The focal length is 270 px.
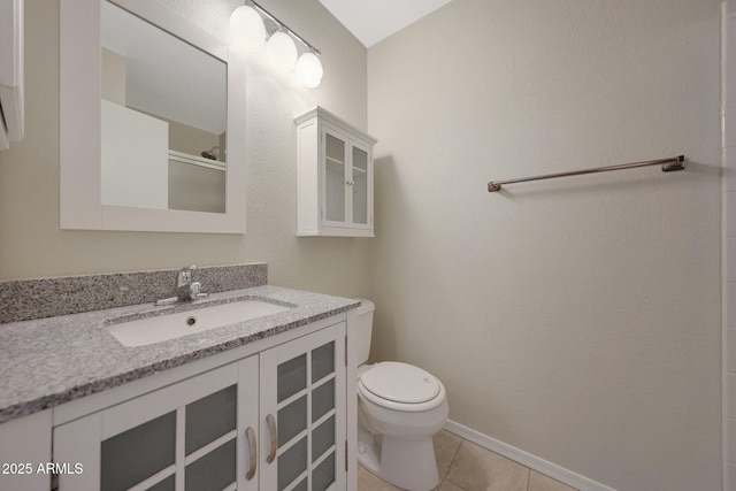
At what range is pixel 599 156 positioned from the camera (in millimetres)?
1138

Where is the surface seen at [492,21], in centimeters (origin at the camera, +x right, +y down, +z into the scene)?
(64, -115, 138)

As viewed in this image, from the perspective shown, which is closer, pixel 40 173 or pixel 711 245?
pixel 40 173

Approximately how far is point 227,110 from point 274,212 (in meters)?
0.45

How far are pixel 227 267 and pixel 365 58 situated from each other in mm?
1680

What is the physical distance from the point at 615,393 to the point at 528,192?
0.92 meters

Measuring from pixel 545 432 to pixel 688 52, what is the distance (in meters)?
1.64

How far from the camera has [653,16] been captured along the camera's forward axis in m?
1.04

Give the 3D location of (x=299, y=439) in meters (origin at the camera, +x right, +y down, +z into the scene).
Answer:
(-0.19, 0.54, 0.75)

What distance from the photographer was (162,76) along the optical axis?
97 centimetres

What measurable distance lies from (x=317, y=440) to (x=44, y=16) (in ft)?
4.66

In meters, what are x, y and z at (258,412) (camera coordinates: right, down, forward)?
(-0.26, 0.40, 0.64)

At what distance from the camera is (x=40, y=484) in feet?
1.22

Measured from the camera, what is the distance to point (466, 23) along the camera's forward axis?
146 centimetres

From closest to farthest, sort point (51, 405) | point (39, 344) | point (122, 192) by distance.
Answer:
point (51, 405), point (39, 344), point (122, 192)

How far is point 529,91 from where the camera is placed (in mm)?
1289

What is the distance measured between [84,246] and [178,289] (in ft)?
0.89

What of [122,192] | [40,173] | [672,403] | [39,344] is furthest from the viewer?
[672,403]

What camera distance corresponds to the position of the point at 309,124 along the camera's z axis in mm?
1328

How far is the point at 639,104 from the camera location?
1062 mm

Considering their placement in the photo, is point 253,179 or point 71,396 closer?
point 71,396

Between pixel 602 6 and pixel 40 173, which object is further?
pixel 602 6

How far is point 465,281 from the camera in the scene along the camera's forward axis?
1.48m
